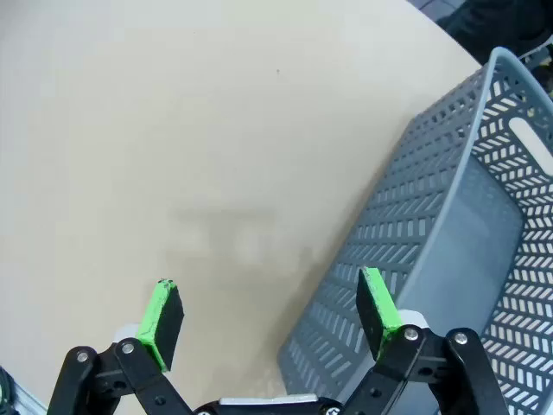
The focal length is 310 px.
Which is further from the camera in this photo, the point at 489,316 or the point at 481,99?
the point at 489,316

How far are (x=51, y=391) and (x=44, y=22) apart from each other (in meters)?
0.38

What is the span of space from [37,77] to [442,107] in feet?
1.23

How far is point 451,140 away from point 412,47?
20.8cm

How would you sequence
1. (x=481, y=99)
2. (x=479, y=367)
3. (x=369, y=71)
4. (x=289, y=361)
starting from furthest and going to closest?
(x=369, y=71), (x=289, y=361), (x=481, y=99), (x=479, y=367)

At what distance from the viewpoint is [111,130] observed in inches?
9.39

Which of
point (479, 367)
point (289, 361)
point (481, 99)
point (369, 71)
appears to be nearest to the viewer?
point (479, 367)

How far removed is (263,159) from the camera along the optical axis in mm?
266

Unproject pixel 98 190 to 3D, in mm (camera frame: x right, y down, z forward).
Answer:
(-152, -19, 232)

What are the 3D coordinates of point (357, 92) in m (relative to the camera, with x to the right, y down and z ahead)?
(0.077, -0.120, 0.290)

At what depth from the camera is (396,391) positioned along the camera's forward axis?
71mm

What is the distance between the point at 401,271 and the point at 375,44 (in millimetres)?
269

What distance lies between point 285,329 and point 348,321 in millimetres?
98

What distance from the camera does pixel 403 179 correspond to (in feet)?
0.72

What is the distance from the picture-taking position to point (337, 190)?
0.899 feet

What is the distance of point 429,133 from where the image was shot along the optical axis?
0.721ft

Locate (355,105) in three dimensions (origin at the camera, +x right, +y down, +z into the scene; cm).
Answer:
(7.3, -10.4, 28.7)

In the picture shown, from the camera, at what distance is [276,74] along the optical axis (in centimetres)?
27.5

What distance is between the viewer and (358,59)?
0.29 m

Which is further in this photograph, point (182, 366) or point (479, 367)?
point (182, 366)

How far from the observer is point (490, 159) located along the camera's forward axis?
295mm

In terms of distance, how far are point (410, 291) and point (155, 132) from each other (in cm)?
27.9

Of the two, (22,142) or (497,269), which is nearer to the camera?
(22,142)
